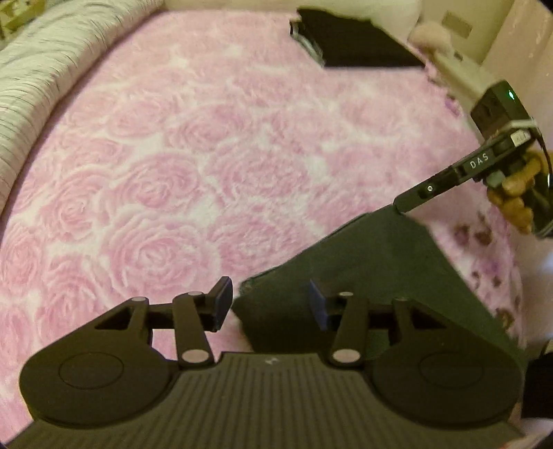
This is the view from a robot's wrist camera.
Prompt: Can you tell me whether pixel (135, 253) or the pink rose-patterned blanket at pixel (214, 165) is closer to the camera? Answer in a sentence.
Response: Pixel (135, 253) is the nearer one.

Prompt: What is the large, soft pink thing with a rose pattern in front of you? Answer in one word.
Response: Bedspread

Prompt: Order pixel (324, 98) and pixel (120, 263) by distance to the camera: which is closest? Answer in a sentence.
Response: That would be pixel (120, 263).

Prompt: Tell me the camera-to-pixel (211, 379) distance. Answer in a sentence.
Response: I'd estimate 49 millimeters.

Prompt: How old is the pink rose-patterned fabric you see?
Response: I can't tell its age from a photo.

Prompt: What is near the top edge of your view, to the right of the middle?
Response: It is a flat, black item that looks like folded cloth.

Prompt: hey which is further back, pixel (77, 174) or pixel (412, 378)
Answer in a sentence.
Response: Pixel (77, 174) is the farther one.

